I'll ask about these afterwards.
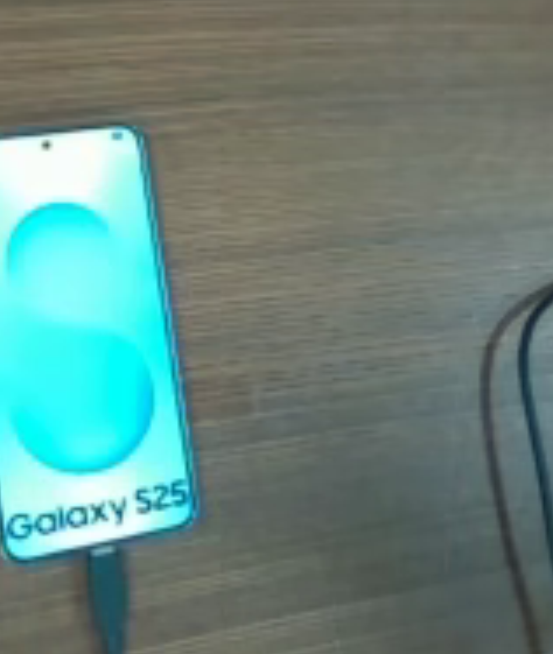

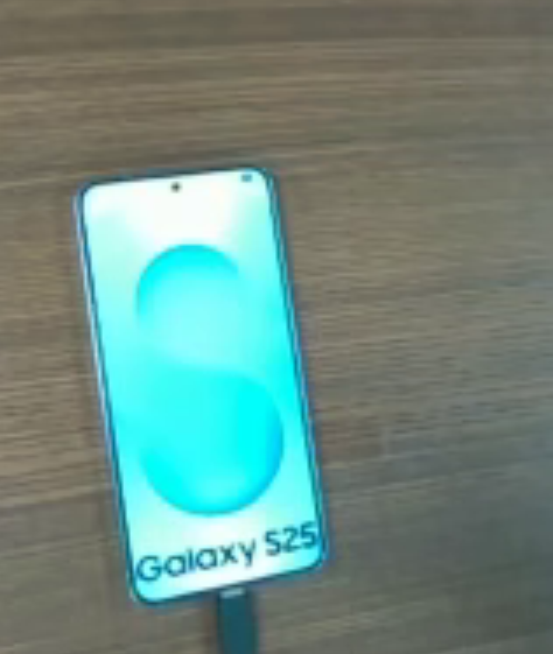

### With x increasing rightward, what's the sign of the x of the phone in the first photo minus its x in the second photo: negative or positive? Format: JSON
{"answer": "negative"}

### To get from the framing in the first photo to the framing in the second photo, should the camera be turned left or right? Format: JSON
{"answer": "left"}

